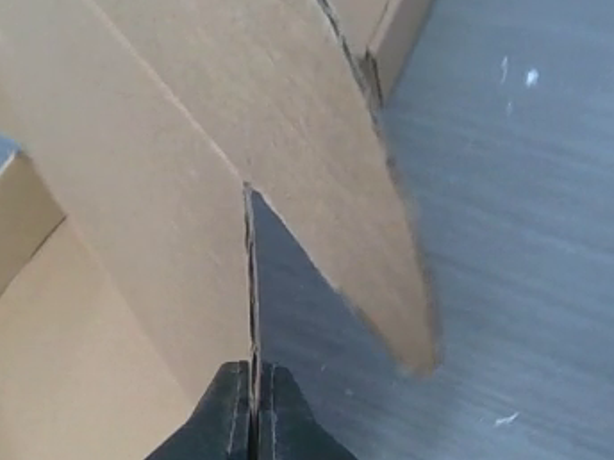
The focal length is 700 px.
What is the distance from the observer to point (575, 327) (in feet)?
1.296

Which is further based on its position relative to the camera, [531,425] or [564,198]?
[564,198]

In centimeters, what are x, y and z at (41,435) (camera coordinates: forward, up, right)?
(43.5, -13.4, -17.2)

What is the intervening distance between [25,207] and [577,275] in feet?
1.109

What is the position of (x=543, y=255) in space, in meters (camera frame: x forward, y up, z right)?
(0.412, -0.016, 0.135)

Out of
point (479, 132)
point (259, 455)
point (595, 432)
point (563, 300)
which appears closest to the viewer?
point (259, 455)

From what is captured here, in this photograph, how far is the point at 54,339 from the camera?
455 mm

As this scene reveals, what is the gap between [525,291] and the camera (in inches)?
16.01

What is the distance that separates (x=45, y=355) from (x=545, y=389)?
0.312 m

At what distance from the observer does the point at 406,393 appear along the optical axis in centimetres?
40.1

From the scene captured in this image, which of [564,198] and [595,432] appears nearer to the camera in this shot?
[595,432]

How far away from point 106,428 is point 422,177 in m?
0.253

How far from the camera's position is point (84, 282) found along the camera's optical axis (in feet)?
1.522

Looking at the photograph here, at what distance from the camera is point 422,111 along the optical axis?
0.456 metres

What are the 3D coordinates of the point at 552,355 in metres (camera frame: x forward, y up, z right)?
(0.392, -0.070, 0.136)

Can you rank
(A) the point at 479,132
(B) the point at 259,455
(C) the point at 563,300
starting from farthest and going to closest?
(A) the point at 479,132 → (C) the point at 563,300 → (B) the point at 259,455

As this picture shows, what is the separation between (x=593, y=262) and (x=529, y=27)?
157 mm

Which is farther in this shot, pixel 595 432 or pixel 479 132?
pixel 479 132

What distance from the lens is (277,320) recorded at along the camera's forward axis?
430 millimetres

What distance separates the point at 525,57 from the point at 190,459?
41.7cm

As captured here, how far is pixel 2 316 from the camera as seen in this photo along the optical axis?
0.468 meters

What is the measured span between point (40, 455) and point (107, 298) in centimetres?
11.0

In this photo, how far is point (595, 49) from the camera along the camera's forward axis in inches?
17.58
